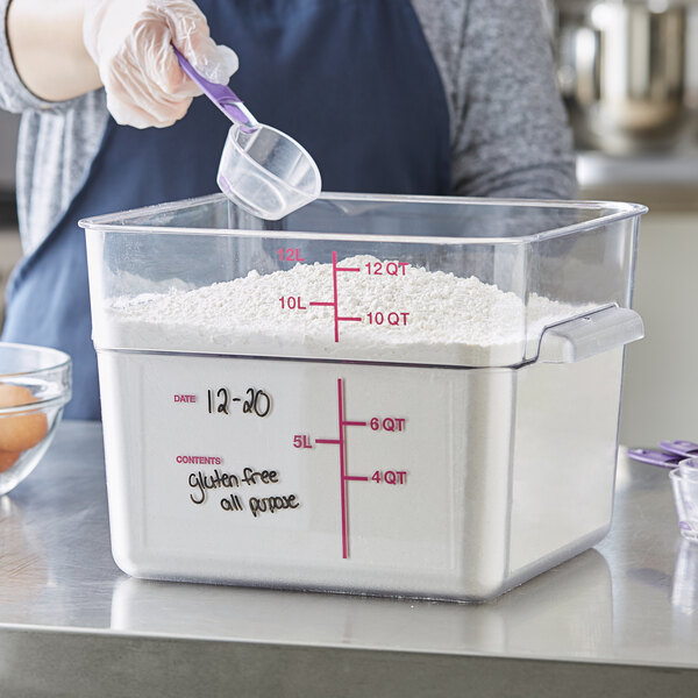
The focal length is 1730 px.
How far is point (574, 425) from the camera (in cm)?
103.0
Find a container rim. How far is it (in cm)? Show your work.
Location: (408, 239)
Opposite edges: (78, 225), (646, 211)
Apparent size = √((646 − 78)² + (225 − 211)²) = 568 px
Real size ≈ 33.7 cm
Depth = focal length × real size ÷ apparent size = 1730 × 33.7 ÷ 568 = 102.6 cm
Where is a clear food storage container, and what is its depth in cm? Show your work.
Location: (361, 390)
Opposite edges: (105, 404), (621, 376)
Apparent size = √((621 − 105)² + (404 − 376)²) = 517 px
Real size ≈ 29.6 cm
Depth = focal length × real size ÷ apparent size = 1730 × 29.6 ÷ 517 = 99.0 cm
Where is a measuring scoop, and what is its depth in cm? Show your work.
Location: (258, 158)
Opposite edges: (172, 47), (296, 207)
Apparent size = √((296 − 172)² + (207 − 47)²) = 202 px
Real size ≈ 12.9 cm
Depth = focal length × real size ÷ apparent size = 1730 × 12.9 ÷ 202 = 110.5 cm
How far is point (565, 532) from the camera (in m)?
1.043
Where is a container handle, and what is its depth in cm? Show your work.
Location: (590, 335)
Opposite edges: (539, 350), (641, 320)
Apparent size = √((641 − 539)² + (350 − 320)²) = 106 px
Real size ≈ 6.1 cm
Depth = focal length × real size ÷ apparent size = 1730 × 6.1 ÷ 106 = 99.6 cm
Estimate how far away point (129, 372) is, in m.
1.005
